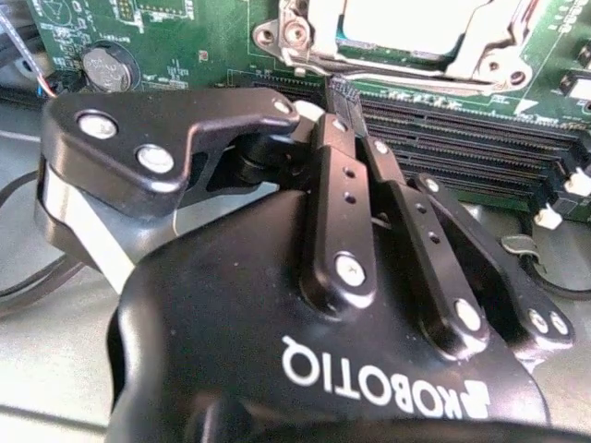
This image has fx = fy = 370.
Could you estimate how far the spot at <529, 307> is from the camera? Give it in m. 0.082
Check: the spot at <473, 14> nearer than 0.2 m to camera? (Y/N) Y.
